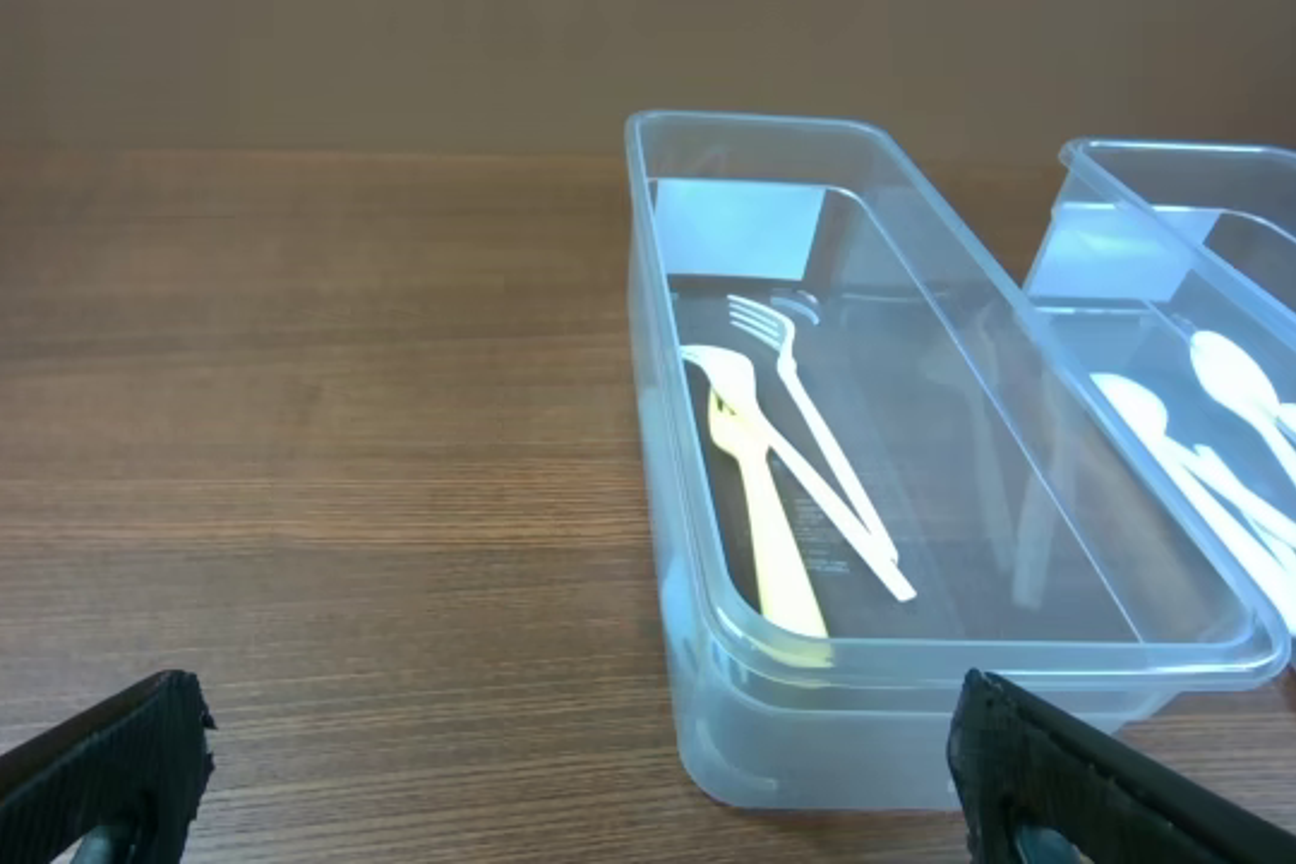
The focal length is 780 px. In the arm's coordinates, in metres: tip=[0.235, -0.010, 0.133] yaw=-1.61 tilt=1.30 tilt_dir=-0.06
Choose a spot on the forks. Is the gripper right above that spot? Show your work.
Forks: pixel (762, 500)
Going straight down, the gripper lands: below the picture
Error right in the picture ≈ 0.083 m
Error up in the picture ≈ 0.173 m
Picture right, in the arm's axes = (cos(yaw), sin(yaw)) = (cos(-1.61), sin(-1.61)) = (-0.039, -0.999)
Picture up, in the arm's axes = (-sin(yaw), cos(yaw)) = (0.999, -0.039)
Move = error right · picture right + error up · picture up = 0.083 · (-0.039, -0.999) + 0.173 · (0.999, -0.039) = (0.170, -0.090) m
New position = tip + move = (0.235, -0.010) + (0.170, -0.090) = (0.405, -0.100) m
Length of the move = √(0.170² + (-0.090)²) = 0.192 m
Lined up (within 0.02 m)? 0.192 ≥ 0.02, so no
